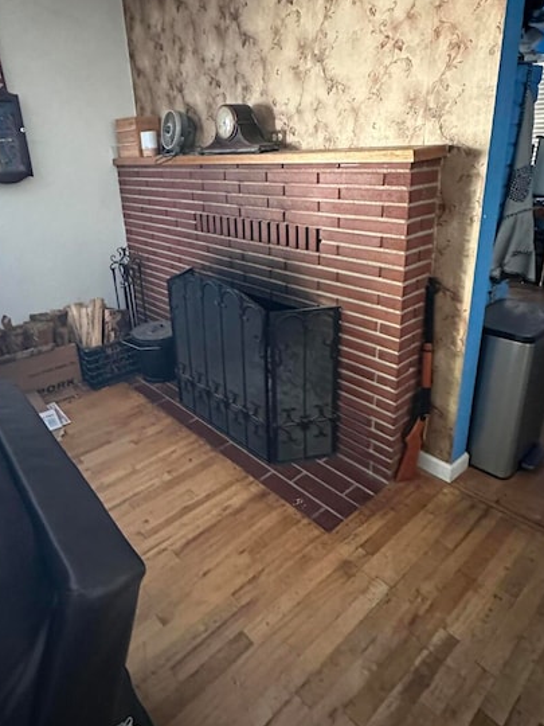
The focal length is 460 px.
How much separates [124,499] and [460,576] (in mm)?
1345

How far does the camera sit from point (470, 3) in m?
1.45

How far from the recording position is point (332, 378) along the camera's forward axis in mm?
2124

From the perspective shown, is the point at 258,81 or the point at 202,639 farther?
the point at 258,81

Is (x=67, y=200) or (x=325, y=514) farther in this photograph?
(x=67, y=200)

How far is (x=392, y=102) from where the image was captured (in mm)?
1745

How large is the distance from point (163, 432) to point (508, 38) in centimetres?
226

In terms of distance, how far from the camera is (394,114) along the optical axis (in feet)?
5.77

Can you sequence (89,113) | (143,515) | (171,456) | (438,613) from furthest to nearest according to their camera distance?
(89,113), (171,456), (143,515), (438,613)

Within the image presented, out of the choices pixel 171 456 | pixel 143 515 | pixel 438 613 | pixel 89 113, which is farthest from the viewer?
pixel 89 113

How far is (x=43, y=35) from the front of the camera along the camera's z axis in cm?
251

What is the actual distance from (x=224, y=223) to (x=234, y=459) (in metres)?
1.24

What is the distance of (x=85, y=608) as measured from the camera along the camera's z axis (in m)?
0.60

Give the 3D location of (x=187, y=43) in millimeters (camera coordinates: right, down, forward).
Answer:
(-505, -1887, 2451)

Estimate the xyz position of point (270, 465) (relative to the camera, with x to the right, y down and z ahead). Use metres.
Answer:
(-0.02, 0.47, 2.24)

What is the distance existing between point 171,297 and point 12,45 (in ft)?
5.96

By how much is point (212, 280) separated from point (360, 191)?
86 cm

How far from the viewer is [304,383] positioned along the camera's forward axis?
210 cm

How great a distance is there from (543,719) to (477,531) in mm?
608

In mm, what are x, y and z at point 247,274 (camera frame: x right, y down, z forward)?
(-140, -483, 2387)

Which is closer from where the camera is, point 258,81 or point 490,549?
point 490,549

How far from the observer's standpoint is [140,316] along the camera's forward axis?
3.51m

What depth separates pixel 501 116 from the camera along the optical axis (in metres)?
1.56
